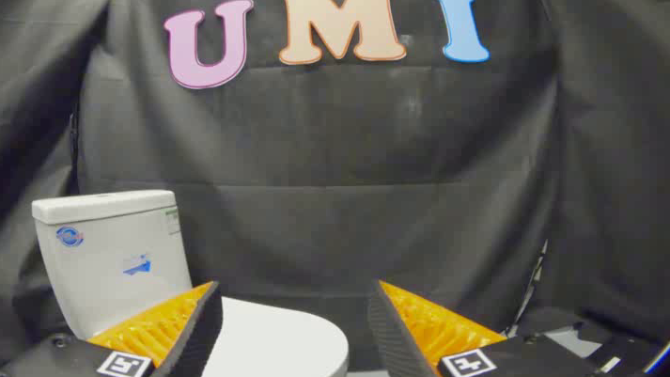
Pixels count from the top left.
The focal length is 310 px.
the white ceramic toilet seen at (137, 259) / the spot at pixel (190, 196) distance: 11 inches
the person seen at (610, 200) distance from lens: no person visible
